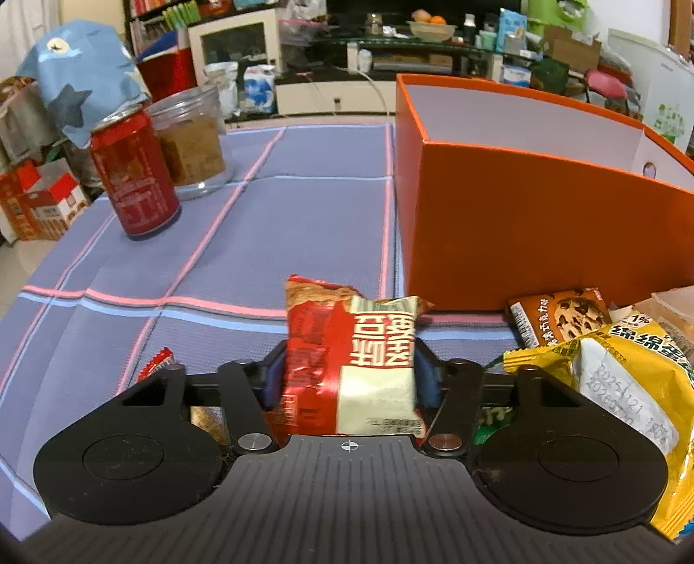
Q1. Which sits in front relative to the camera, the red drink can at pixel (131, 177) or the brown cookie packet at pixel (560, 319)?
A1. brown cookie packet

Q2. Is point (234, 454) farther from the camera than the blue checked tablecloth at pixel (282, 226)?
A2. Nope.

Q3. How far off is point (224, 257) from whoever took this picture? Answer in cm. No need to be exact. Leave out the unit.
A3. 23

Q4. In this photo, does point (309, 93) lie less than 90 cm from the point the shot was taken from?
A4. Nope.

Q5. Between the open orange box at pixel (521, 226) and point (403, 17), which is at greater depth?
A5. point (403, 17)

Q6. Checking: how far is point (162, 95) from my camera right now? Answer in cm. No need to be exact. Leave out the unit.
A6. 130

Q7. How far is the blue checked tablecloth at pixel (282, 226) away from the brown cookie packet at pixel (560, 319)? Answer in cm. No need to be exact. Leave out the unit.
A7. 21

